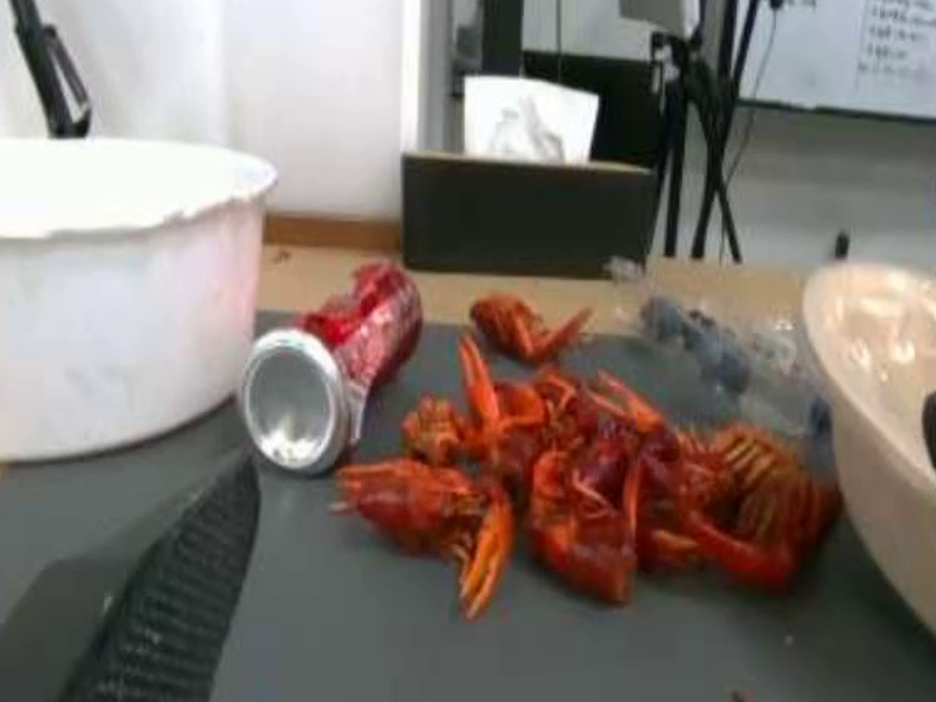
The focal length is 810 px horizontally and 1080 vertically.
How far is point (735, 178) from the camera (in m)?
2.788
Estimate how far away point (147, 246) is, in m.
0.369
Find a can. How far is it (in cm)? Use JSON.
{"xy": [313, 369], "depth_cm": 37.7}
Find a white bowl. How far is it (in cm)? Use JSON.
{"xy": [43, 300], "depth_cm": 35.1}
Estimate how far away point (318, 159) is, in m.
0.769
